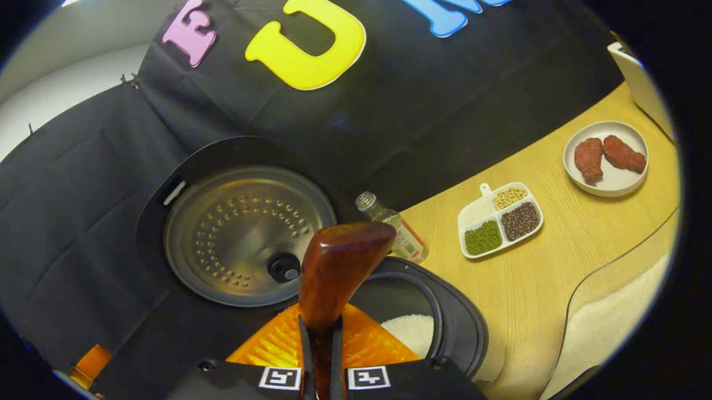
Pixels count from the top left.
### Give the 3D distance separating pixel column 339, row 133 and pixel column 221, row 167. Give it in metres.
About 0.521 metres

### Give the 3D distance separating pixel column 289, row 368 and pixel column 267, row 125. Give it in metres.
About 0.798 metres

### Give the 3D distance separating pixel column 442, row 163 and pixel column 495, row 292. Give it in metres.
About 0.438 metres

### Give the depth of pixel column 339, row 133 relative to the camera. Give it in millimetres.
About 677 millimetres

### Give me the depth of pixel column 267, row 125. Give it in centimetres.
About 72.7 centimetres

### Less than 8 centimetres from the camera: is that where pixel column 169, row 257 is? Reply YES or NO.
NO

